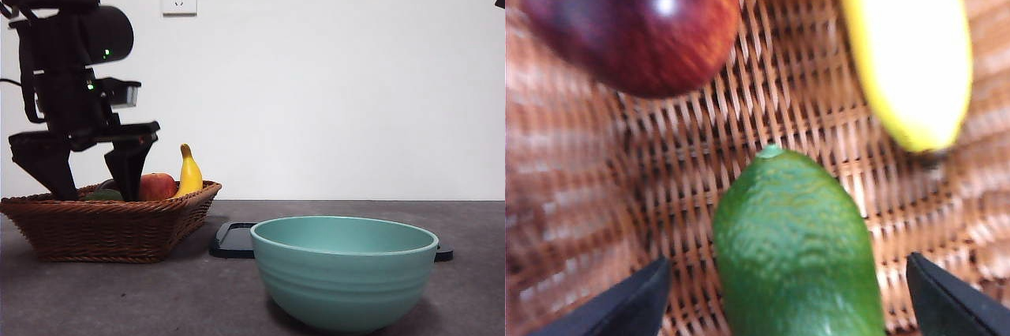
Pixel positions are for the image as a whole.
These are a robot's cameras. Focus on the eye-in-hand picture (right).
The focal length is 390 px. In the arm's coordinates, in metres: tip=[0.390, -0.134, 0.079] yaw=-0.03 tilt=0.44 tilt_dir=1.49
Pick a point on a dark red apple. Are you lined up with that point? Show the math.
Dark red apple: pixel (635, 23)
Spot straight below the gripper: (793, 266)
Error right in the picture: about -0.045 m
Error up in the picture: about 0.071 m
Picture right, in the arm's axes = (cos(yaw), sin(yaw)) = (cos(-0.03), sin(-0.03)) = (1.000, -0.030)
Picture up, in the arm's axes = (-sin(yaw), cos(yaw)) = (0.030, 1.000)
Move = error right * picture right + error up * picture up = -0.045 * (1.000, -0.030) + 0.071 * (0.030, 1.000) = (-0.043, 0.072) m
New position = tip + move = (0.390, -0.134) + (-0.043, 0.072) = (0.347, -0.062) m
Distance to move = sqrt((-0.043)^2 + 0.072^2) = 0.084 m
Lined up (within 0.02 m)? 0.084 >= 0.02, so no
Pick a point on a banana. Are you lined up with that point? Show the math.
Banana: pixel (910, 50)
Spot straight below the gripper: (793, 266)
Error right in the picture: about 0.040 m
Error up in the picture: about 0.071 m
Picture right, in the arm's axes = (cos(yaw), sin(yaw)) = (cos(-0.03), sin(-0.03)) = (1.000, -0.030)
Picture up, in the arm's axes = (-sin(yaw), cos(yaw)) = (0.030, 1.000)
Move = error right * picture right + error up * picture up = 0.040 * (1.000, -0.030) + 0.071 * (0.030, 1.000) = (0.042, 0.070) m
New position = tip + move = (0.390, -0.134) + (0.042, 0.070) = (0.432, -0.064) m
Distance to move = sqrt(0.042^2 + 0.070^2) = 0.082 m
Lined up (within 0.02 m)? 0.082 >= 0.02, so no
